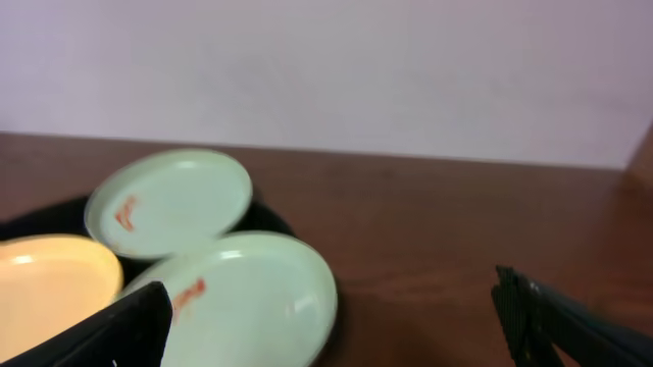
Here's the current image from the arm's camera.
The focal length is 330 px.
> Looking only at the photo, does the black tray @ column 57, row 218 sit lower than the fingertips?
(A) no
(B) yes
(A)
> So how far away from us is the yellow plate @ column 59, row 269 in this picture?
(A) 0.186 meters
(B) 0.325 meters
(B)
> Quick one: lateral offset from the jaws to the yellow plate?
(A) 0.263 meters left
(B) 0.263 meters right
(A)
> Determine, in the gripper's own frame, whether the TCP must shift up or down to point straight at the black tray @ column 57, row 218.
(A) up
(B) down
(B)
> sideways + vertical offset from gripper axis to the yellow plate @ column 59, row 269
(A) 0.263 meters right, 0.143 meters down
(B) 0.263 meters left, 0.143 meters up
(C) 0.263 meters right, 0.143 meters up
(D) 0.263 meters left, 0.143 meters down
(D)
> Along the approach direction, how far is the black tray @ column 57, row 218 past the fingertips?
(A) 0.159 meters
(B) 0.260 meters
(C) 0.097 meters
(B)
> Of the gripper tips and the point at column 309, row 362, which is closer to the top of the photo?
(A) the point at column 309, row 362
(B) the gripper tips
(B)
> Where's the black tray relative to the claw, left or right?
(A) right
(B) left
(B)
